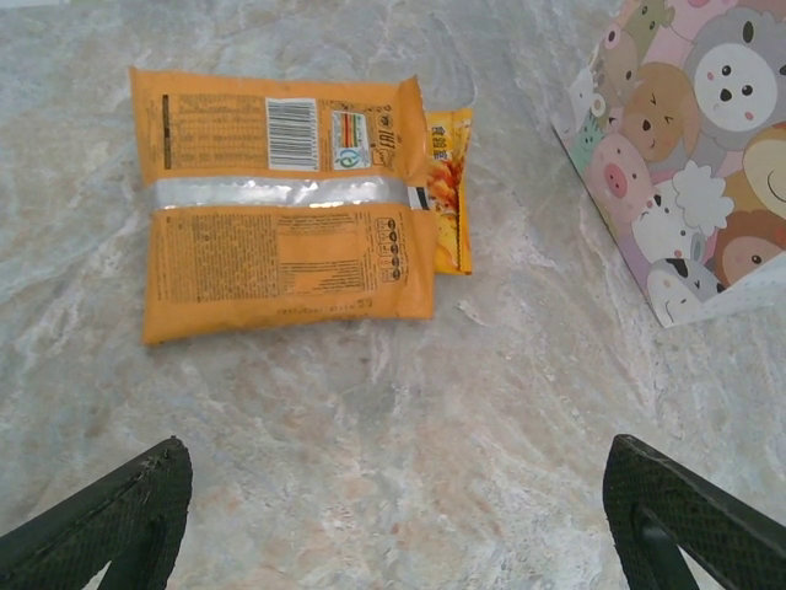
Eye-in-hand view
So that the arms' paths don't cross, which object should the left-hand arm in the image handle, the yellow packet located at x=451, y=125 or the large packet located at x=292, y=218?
The large packet

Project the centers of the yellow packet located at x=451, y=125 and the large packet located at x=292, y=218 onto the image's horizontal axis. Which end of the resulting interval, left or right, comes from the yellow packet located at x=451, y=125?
Right

